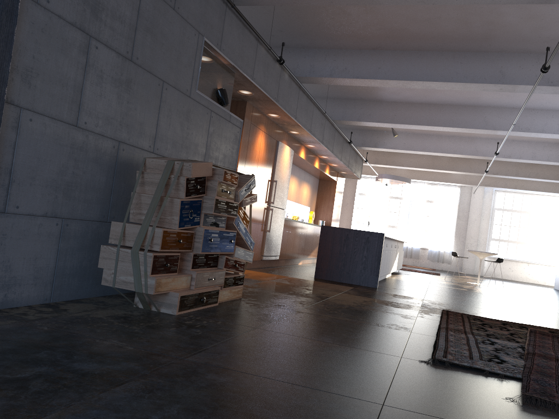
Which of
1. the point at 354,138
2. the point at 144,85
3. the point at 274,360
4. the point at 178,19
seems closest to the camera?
the point at 274,360

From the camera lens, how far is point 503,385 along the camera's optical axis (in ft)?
9.77

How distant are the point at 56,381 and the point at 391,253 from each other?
9.59 meters

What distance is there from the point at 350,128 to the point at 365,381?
1192 centimetres

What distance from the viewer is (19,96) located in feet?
10.3

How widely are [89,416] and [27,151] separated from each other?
85.3 inches

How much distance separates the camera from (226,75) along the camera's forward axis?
19.8ft

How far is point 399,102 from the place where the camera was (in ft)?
35.4

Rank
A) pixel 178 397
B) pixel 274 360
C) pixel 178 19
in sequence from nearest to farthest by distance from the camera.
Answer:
pixel 178 397, pixel 274 360, pixel 178 19

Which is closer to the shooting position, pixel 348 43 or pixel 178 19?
pixel 178 19

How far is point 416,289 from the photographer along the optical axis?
9101 millimetres

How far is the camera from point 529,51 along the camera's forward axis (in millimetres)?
7324

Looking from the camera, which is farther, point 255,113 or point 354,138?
point 354,138

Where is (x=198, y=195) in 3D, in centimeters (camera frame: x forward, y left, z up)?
(414, 87, 21)

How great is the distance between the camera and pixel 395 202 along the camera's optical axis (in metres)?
22.1

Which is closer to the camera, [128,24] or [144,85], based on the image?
[128,24]

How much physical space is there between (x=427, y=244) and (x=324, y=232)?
13.9 meters

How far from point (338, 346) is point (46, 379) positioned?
1.95 metres

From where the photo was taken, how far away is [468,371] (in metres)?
3.23

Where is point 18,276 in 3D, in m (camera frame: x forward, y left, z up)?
(3.29, 1.92, -0.38)

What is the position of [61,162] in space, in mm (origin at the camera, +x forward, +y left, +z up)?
(3537, 1743, 419)

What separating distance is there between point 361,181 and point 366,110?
38.3 feet

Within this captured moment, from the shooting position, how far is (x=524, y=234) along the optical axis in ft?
67.7
